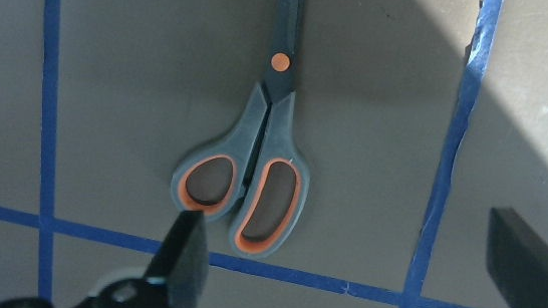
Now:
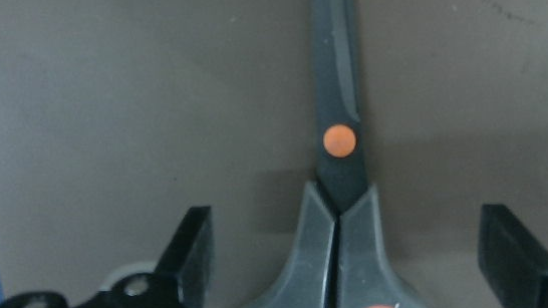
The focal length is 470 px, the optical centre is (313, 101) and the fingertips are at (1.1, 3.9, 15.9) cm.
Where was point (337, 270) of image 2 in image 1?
[263, 134]
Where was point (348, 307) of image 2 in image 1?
[265, 156]
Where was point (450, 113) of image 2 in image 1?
[344, 61]
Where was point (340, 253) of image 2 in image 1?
[267, 125]
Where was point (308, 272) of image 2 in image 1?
[247, 131]
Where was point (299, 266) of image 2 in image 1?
[242, 127]
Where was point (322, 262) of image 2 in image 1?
[256, 127]
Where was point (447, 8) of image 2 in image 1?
[356, 3]
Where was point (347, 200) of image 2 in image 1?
[277, 96]
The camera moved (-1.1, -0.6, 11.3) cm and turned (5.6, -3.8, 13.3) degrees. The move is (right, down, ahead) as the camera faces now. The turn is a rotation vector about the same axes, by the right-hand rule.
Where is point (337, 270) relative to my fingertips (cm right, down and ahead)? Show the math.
In image 1: (263, 134)
Lens distortion: small
With the camera's turn undone = (263, 134) rotated by (-5.6, 3.8, -13.3) degrees = (308, 187)
Disparity in y = 187 - 270 = -83 px
Pixels from centre = 187 - 101 = 86 px
Depth = (focal length · move down - pixels from centre · move ahead) / disparity = (470 · (-0.6) - 86 · 11.3) / (-83) = (-282 - 971.8) / (-83) = -1253.8 / (-83) = 15.1 cm
Right of the camera = (x - centre x) · depth / focal length = (337 - 313) · 15.1 / 470 = 0.8 cm
Down from the camera = (y - centre y) · depth / focal length = (270 - 101) · 15.1 / 470 = 5.4 cm
From the fingertips = (right, down, depth) - fingertips = (0.8, 5.4, 15.1) - (1.1, 3.9, 15.9) = (-0.3, 1.5, -0.8) cm
If I closed now, would that point be between the fingertips? maybe
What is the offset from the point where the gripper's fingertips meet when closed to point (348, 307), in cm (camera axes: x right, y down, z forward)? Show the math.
In image 1: (265, 156)
Lens distortion: small
With the camera's turn undone = (265, 156) rotated by (-5.6, 3.8, -13.3) degrees = (315, 209)
Disparity in y = 209 - 307 = -98 px
Pixels from centre = 209 - 101 = 108 px
Depth = (focal length · move down - pixels from centre · move ahead) / disparity = (470 · (-0.6) - 108 · 11.3) / (-98) = (-282 - 1220.4) / (-98) = -1502.4 / (-98) = 15.3 cm
Right of the camera = (x - centre x) · depth / focal length = (348 - 313) · 15.3 / 470 = 1.1 cm
Down from the camera = (y - centre y) · depth / focal length = (307 - 101) · 15.3 / 470 = 6.7 cm
From the fingertips = (right, down, depth) - fingertips = (1.1, 6.7, 15.3) - (1.1, 3.9, 15.9) = (0.0, 2.8, -0.6) cm
If I closed now, would that point be between the fingertips? no
